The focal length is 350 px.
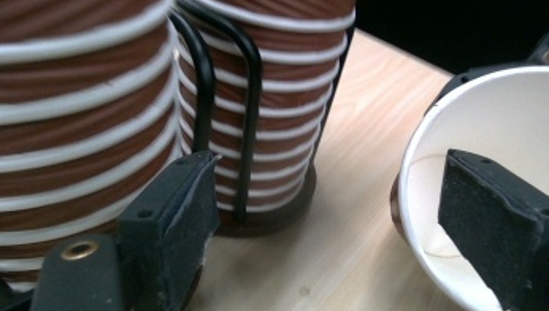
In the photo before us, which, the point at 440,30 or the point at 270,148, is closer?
the point at 270,148

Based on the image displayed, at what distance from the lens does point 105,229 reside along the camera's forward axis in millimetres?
105

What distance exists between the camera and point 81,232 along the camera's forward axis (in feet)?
0.356

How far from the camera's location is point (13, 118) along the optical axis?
0.077 m

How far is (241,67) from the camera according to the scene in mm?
149

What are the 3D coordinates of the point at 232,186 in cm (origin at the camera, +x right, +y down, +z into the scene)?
(-2.3, 1.7, 19.7)

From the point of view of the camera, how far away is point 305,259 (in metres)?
0.210

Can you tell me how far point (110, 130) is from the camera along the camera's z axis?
0.311 feet

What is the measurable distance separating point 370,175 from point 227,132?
0.148 meters

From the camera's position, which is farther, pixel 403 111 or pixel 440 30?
pixel 440 30

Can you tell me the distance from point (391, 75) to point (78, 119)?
0.396 metres

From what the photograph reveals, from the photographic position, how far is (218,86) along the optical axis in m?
0.160

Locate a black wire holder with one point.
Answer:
[253, 95]

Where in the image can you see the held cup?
[530,143]

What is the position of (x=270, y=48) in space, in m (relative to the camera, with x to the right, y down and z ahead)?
(-0.001, -0.045, 0.144)

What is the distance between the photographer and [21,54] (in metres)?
0.072

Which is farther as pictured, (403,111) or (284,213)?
(403,111)

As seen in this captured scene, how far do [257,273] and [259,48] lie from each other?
12.5 cm

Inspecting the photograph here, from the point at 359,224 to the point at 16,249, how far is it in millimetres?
189
